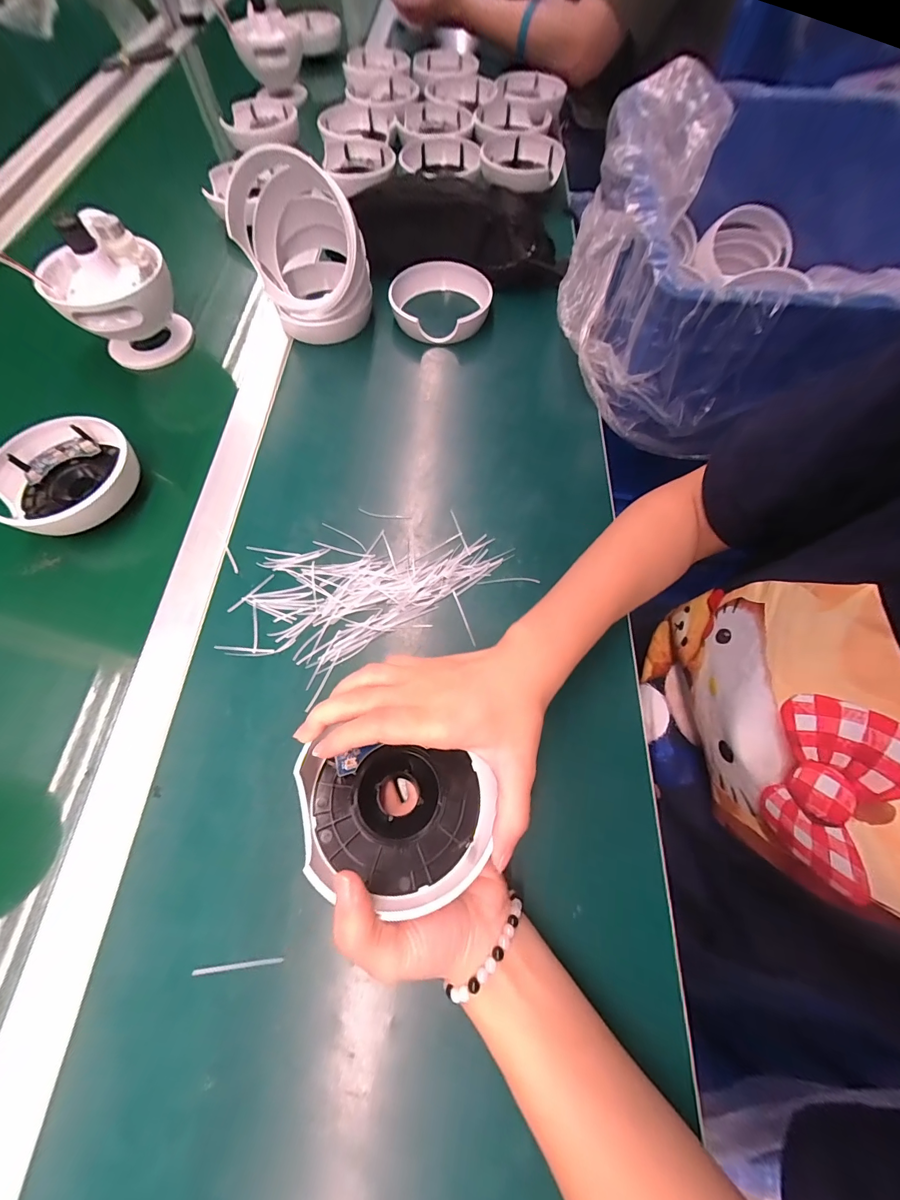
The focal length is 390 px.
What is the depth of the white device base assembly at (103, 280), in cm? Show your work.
Edges: (64, 245), (188, 351)
Actual span ≈ 17.7 cm
Span in pixels = √((188 - 64)² + (351 - 245)²) = 163 px
Depth = focal length · actual span / span in pixels = 390 · 17.7 / 163 = 42.3 cm
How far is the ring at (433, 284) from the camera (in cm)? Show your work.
Edges: (387, 297), (492, 297)
Actual span ≈ 12.3 cm
Span in pixels = 492 - 387 = 105 px
Depth = focal length · actual span / span in pixels = 390 · 12.3 / 105 = 45.7 cm
